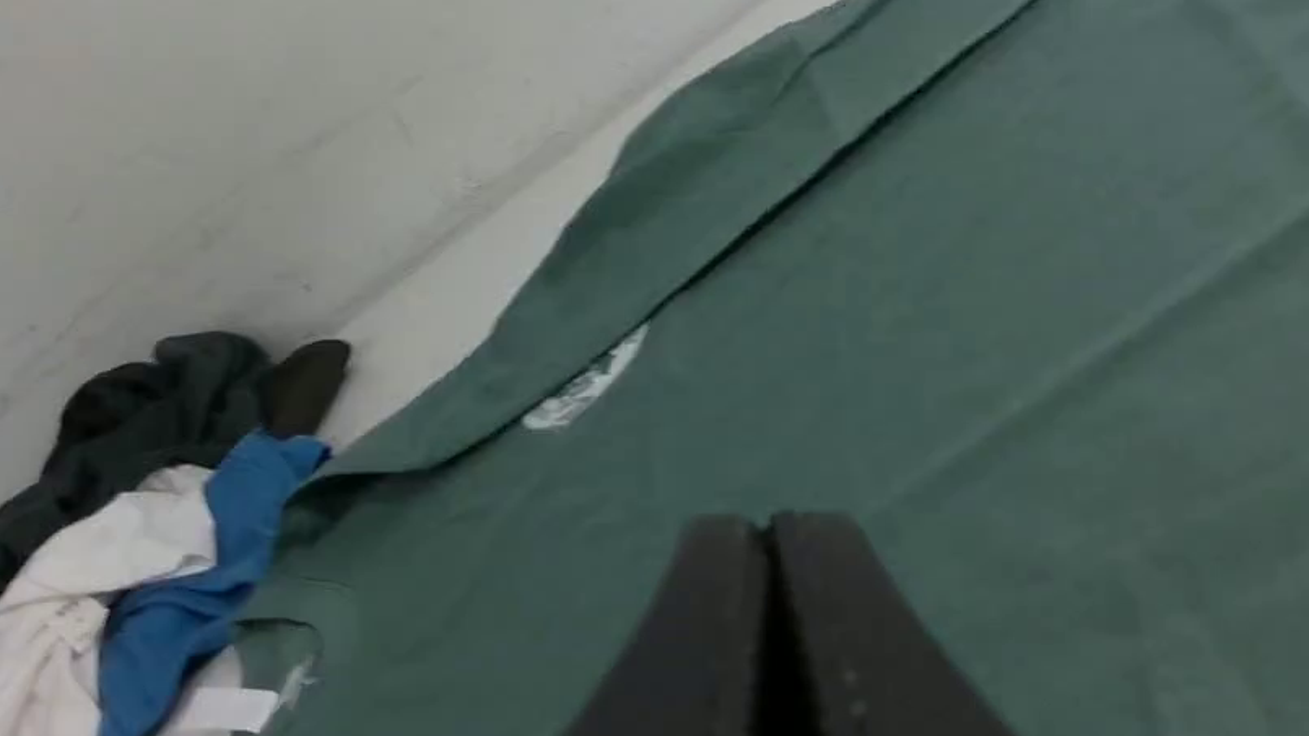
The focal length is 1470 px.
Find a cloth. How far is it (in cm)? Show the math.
Position in the image: (173, 618)
Opposite edges: (101, 717), (311, 437)
Span in the image = sqrt((311 - 101)^2 + (717 - 437)^2) = 350 px
Real span ≈ 17.2 cm
Depth = focal length * real span / span in the image = 1470 * 17.2 / 350 = 72.2 cm
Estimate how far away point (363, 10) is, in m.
0.835
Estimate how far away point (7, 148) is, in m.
0.872
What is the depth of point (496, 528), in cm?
60.9
